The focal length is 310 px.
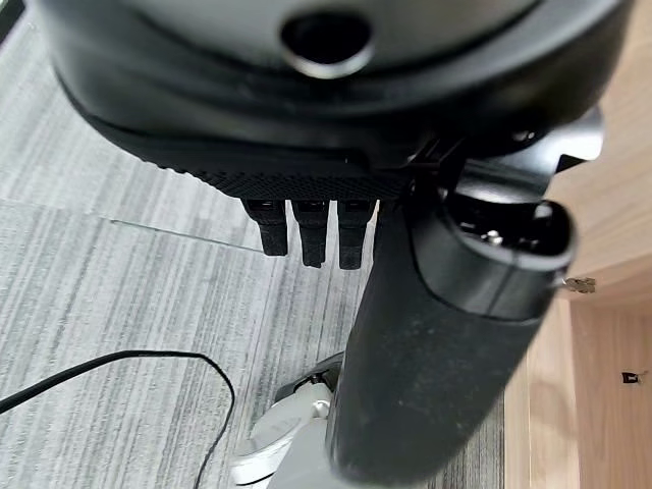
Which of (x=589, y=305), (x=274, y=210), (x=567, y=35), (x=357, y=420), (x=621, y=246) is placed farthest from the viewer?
(x=589, y=305)

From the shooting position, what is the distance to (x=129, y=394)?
1.713ft

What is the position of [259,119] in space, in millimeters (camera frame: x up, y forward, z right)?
(22, 51, -13)

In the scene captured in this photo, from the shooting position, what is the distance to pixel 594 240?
0.465m

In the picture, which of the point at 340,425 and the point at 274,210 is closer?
the point at 340,425

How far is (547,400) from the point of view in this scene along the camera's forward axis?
1.894 ft

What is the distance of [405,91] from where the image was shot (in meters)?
0.047

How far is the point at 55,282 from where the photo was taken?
0.550m

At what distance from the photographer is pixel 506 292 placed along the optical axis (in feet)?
0.171

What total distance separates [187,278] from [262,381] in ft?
0.779

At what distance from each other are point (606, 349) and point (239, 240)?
767mm

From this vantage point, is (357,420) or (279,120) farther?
(357,420)

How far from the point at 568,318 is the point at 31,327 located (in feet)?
3.245

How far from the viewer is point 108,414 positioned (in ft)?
1.669

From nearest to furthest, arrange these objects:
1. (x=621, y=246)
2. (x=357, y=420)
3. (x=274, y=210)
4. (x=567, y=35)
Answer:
(x=567, y=35)
(x=357, y=420)
(x=274, y=210)
(x=621, y=246)

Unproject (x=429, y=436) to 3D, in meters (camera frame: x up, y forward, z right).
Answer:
(-0.041, 0.071, 0.020)

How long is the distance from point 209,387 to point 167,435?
3.62 inches

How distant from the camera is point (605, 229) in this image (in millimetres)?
438

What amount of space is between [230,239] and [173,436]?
35.4cm

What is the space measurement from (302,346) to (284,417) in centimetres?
23.1

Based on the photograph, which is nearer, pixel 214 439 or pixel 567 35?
pixel 567 35

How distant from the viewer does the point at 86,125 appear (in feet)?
2.100

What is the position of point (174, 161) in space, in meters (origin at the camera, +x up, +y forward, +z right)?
(0.018, 0.062, -0.033)
